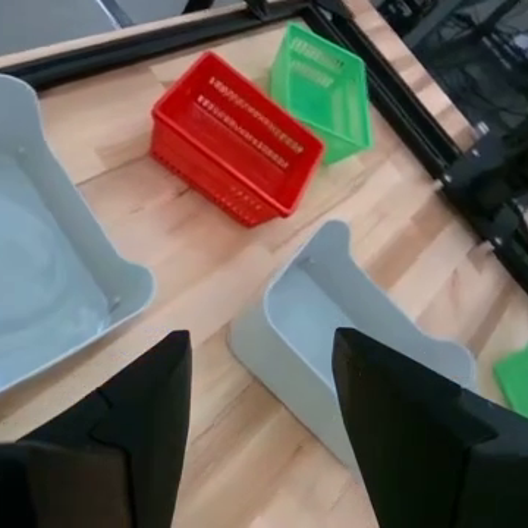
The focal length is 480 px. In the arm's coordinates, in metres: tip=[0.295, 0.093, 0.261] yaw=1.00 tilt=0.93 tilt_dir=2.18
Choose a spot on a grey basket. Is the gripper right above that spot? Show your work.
Grey basket: at (11, 283)
Going straight down, the gripper lands at: (52, 462)
Gap right in the image ≈ -0.050 m
Gap up in the image ≈ 0.121 m
Image right, in the arm's axes = (cos(yaw), sin(yaw)) = (cos(1.00), sin(1.00)) = (0.540, 0.841)
Image up, in the arm's axes = (-sin(yaw), cos(yaw)) = (-0.841, 0.540)
Move = gap right × image right + gap up × image up = -0.050 × (0.540, 0.841) + 0.121 × (-0.841, 0.540) = (-0.129, 0.023) m
New position = tip + move = (0.295, 0.093) + (-0.129, 0.023) = (0.166, 0.116) m
Length of the move = √((-0.129)² + 0.023²) = 0.131 m
Lined up (within 0.02 m)? 0.131 ≥ 0.02, so no
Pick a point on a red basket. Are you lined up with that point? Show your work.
Red basket: at (232, 144)
Going straight down, the gripper lands at: (52, 462)
Gap right in the image ≈ 0.130 m
Gap up in the image ≈ 0.319 m
Image right, in the arm's axes = (cos(yaw), sin(yaw)) = (cos(1.00), sin(1.00)) = (0.540, 0.841)
Image up, in the arm's axes = (-sin(yaw), cos(yaw)) = (-0.841, 0.540)
Move = gap right × image right + gap up × image up = 0.130 × (0.540, 0.841) + 0.319 × (-0.841, 0.540) = (-0.198, 0.282) m
New position = tip + move = (0.295, 0.093) + (-0.198, 0.282) = (0.097, 0.375) m
Length of the move = √((-0.198)² + 0.282²) = 0.345 m
Lined up (within 0.02 m)? 0.345 ≥ 0.02, so no
